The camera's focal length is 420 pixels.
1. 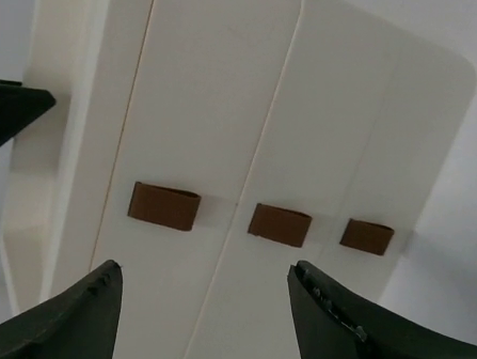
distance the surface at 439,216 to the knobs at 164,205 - 19.8 cm
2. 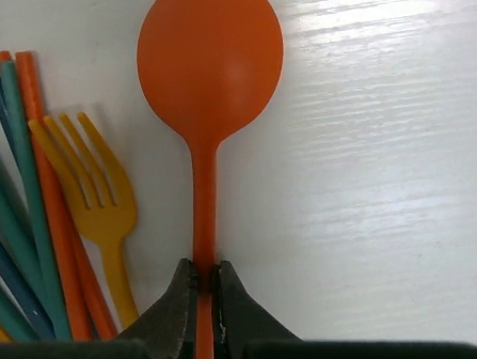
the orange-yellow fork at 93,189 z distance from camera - 13.4 cm
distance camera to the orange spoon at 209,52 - 10.9 cm
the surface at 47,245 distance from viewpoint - 13.4 cm
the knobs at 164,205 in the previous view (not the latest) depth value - 21.8 cm
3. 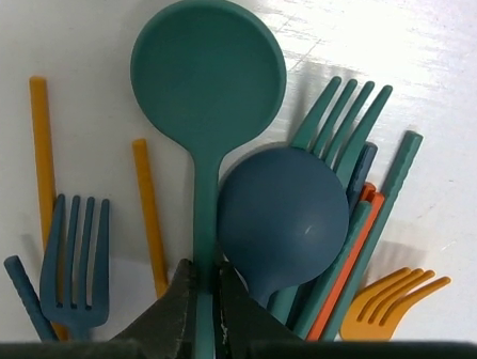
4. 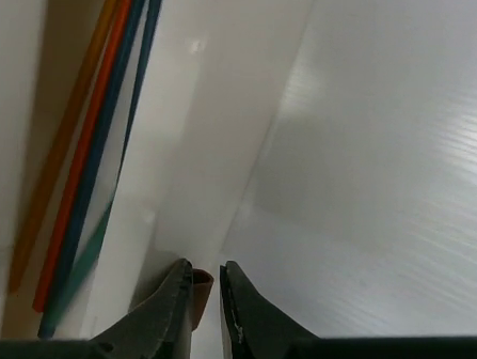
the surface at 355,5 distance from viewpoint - 15.0 cm
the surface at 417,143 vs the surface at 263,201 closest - the surface at 417,143
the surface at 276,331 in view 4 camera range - 8.3 cm
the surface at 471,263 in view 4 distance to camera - 15.2 cm
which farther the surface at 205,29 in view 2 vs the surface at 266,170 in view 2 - the surface at 266,170 in view 2
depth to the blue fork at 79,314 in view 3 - 13.7 cm
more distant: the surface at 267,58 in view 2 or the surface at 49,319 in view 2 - the surface at 49,319 in view 2
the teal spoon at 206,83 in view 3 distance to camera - 11.3 cm
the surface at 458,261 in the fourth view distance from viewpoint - 15.3 cm
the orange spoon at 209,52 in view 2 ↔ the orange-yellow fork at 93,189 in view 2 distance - 5.9 cm
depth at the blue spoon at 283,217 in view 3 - 12.2 cm
